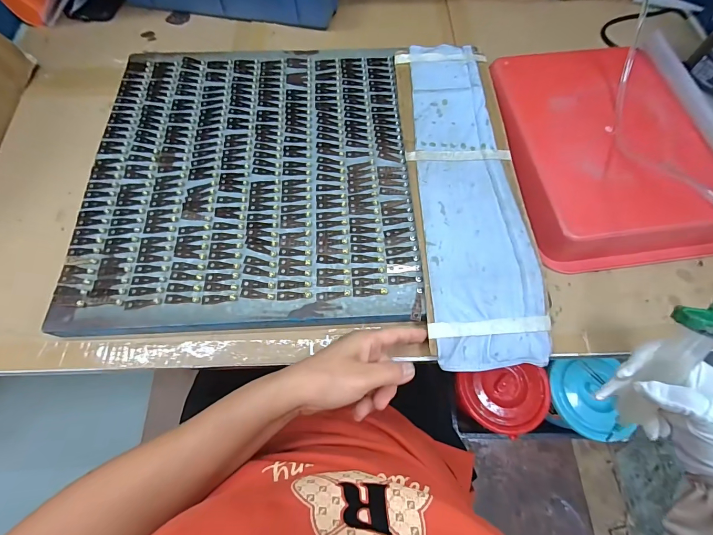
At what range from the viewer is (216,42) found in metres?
0.52

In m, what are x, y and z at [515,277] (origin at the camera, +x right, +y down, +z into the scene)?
(0.159, 0.010, 0.330)

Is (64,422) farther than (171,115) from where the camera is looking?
Yes

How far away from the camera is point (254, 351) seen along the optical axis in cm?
33.8

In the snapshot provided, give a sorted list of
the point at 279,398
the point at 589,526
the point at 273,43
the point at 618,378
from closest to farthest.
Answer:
the point at 279,398 → the point at 618,378 → the point at 273,43 → the point at 589,526

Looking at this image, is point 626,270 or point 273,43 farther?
point 273,43

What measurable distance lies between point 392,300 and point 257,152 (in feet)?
0.82

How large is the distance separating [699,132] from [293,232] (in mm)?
493

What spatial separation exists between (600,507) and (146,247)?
125.2 cm

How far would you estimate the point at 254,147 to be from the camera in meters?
0.41

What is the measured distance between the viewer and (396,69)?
1.513ft

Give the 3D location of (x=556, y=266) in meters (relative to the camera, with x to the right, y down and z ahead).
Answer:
(0.228, -0.001, 0.378)

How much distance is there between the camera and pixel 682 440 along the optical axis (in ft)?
0.96

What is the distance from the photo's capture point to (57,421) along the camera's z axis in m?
1.28

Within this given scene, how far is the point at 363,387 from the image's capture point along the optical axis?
0.26 metres

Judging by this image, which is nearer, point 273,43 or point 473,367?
point 473,367

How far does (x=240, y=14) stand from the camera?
21.29 inches

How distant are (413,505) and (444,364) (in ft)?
0.43

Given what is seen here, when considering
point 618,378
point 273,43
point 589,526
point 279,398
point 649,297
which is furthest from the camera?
point 589,526

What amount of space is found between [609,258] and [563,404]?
2.012 ft

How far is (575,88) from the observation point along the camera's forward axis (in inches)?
17.07

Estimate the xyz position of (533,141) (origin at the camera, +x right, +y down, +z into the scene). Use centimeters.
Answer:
(21.8, -15.6, 41.0)

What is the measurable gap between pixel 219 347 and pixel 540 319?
32.1 centimetres
